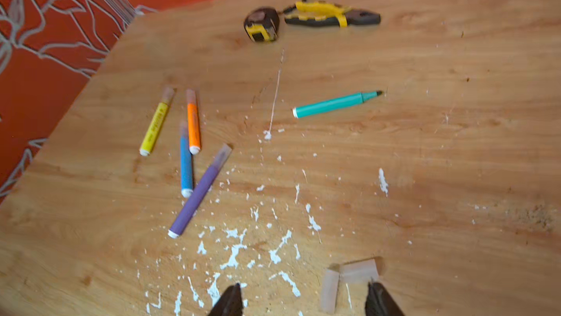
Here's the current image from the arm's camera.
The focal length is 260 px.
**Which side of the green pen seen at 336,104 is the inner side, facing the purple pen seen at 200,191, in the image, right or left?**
left

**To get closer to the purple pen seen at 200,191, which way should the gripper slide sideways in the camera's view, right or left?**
left

